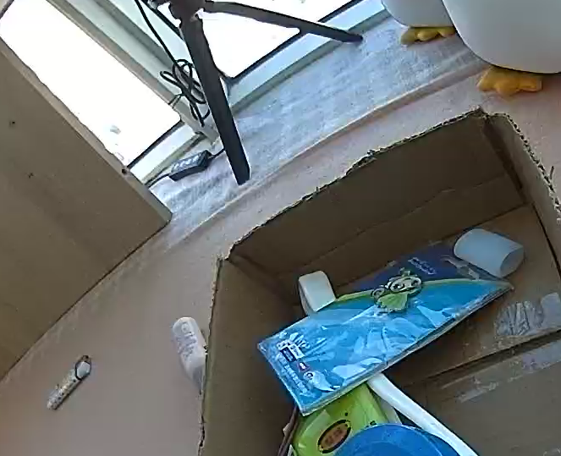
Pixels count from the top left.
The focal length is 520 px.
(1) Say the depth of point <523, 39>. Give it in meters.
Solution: About 0.276 m.
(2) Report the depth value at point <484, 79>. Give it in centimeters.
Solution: About 32.8 cm.
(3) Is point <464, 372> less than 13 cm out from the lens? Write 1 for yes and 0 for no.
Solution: 0
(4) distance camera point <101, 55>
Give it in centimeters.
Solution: About 57.7 cm.
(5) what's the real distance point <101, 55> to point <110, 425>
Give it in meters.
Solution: About 0.410 m.
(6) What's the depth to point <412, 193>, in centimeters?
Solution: About 25.9 cm.
